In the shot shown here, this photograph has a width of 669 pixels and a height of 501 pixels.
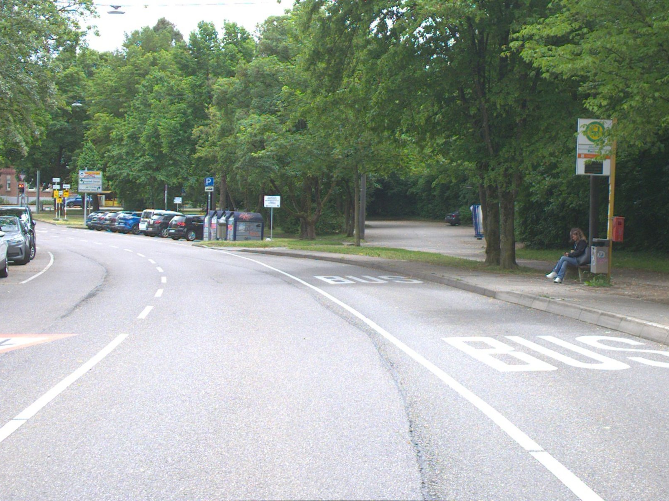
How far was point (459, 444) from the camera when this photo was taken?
967 cm

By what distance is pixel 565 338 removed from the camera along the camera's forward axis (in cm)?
1748

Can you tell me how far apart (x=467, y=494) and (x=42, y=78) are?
32411mm

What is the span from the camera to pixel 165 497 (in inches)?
312

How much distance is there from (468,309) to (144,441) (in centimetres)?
1324

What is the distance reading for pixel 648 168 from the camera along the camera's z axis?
164 ft

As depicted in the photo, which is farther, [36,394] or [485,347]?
[485,347]

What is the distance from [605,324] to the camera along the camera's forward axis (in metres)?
19.5

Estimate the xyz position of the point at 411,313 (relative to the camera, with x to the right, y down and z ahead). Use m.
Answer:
(1.16, 0.95, 21.68)

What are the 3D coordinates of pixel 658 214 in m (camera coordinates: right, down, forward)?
(11.61, -1.27, 51.31)

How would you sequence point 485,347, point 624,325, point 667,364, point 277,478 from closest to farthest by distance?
point 277,478 → point 667,364 → point 485,347 → point 624,325

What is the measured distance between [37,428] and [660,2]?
18623 millimetres

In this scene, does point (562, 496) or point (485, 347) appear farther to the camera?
point (485, 347)

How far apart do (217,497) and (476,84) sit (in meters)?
33.7

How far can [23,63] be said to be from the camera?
39.1 meters

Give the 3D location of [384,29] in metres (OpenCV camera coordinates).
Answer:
(1.37, -6.02, 39.31)

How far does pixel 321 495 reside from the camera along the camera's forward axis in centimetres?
795

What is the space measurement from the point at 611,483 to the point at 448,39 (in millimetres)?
30606

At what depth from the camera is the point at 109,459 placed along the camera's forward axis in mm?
9037

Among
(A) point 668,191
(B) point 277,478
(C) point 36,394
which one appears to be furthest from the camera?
(A) point 668,191

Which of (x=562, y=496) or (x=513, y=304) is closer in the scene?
(x=562, y=496)

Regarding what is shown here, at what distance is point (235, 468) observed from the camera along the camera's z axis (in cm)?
871

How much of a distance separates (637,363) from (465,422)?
4.57 metres
